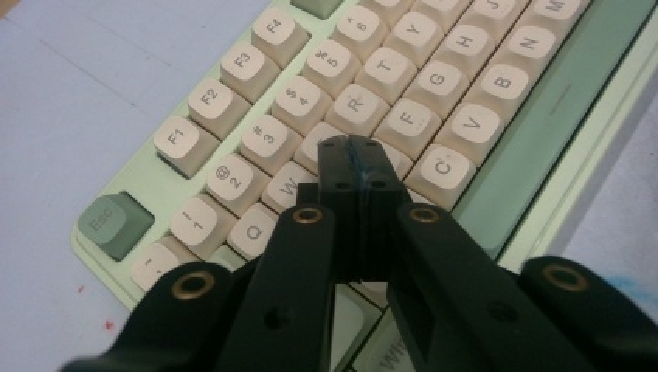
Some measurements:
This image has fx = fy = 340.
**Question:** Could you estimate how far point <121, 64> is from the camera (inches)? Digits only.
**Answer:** 7.7

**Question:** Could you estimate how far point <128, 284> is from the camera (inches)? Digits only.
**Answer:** 4.5

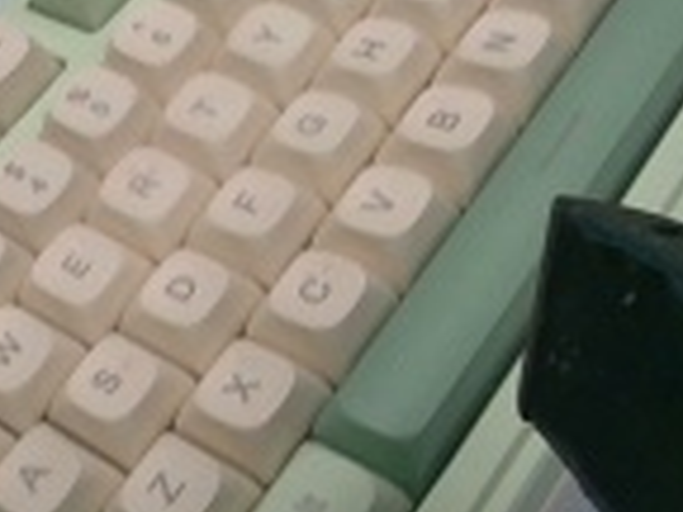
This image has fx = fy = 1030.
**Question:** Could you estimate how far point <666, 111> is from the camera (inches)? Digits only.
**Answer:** 7.1

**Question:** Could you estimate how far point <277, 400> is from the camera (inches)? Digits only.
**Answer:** 5.8

